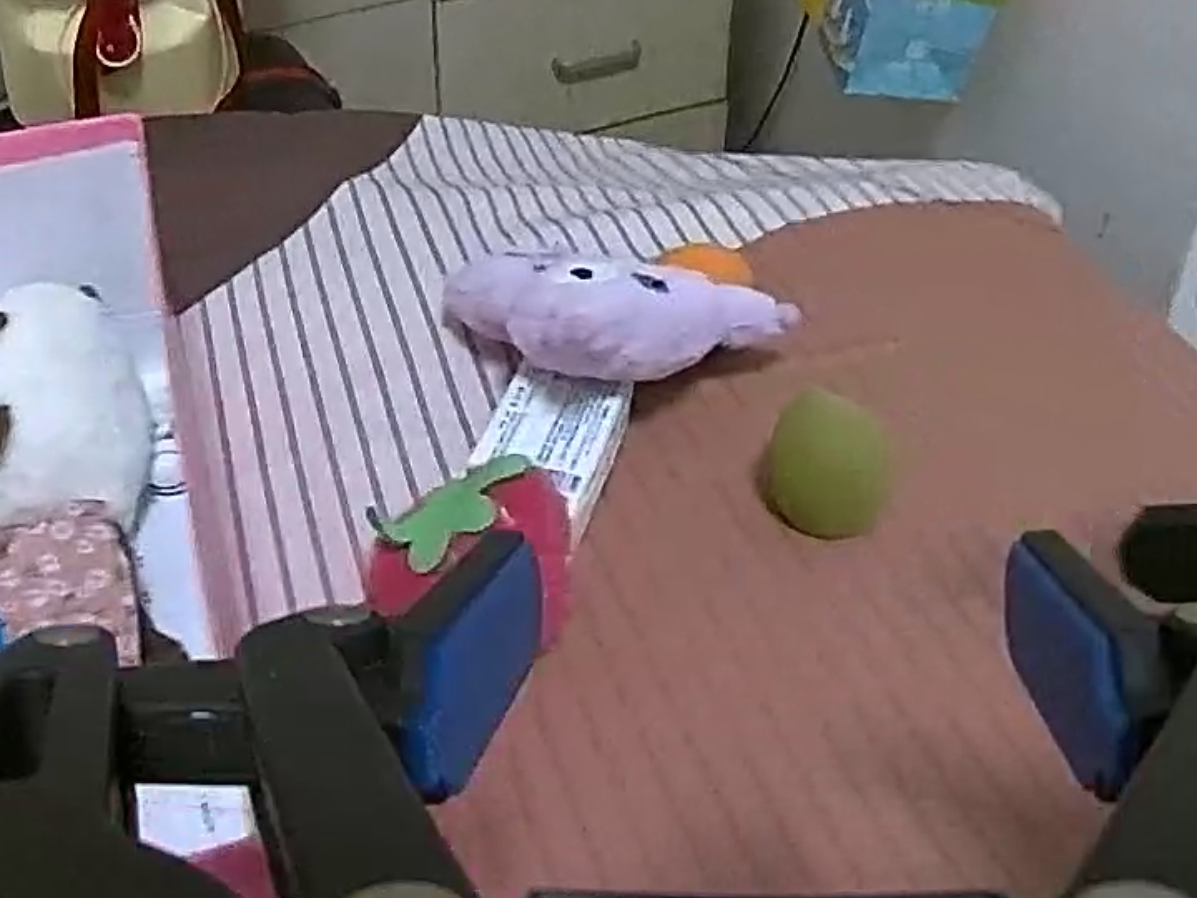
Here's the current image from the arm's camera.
If the robot picked up the green sponge, which horizontal direction would it need to carry it to reach the pink plush strawberry at [511, 489]?
left
From this view, does the green sponge appear narrower than 10 cm?
yes
